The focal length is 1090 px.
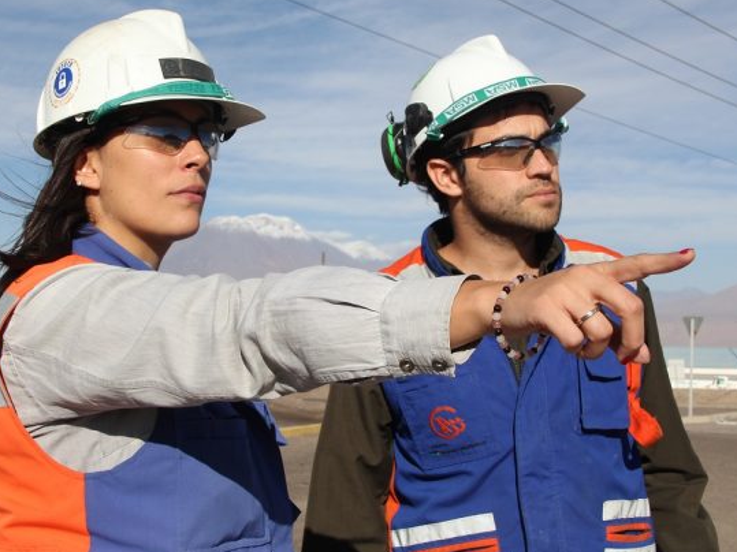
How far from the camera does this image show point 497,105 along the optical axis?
3533 millimetres

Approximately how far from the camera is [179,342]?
166 cm

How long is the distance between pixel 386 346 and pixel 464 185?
78.1 inches

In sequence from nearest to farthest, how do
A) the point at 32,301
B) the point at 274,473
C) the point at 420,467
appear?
the point at 32,301, the point at 274,473, the point at 420,467

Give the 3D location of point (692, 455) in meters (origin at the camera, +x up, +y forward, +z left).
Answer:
(-0.52, 3.21, -0.95)

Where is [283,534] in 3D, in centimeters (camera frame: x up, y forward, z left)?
(-54, 227, 18)

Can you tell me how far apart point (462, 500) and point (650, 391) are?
2.24ft

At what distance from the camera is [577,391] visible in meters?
2.98

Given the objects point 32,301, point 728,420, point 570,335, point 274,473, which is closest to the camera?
point 570,335

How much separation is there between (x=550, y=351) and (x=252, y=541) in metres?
1.17

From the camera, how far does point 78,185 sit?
2408mm

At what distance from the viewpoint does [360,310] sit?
1589 mm

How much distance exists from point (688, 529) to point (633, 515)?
0.22 m

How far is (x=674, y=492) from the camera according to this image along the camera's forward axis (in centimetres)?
315

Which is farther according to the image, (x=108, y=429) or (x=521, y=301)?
(x=108, y=429)

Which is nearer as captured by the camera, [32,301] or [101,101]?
[32,301]

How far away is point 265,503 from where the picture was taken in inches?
87.1

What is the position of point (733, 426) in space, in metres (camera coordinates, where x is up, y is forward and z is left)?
(-3.08, 22.43, -7.44)

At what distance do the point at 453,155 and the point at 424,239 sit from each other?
29 cm

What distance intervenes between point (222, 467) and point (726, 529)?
27.4ft

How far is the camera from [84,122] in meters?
2.43

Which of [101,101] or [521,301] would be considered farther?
[101,101]

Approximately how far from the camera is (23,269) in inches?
85.7
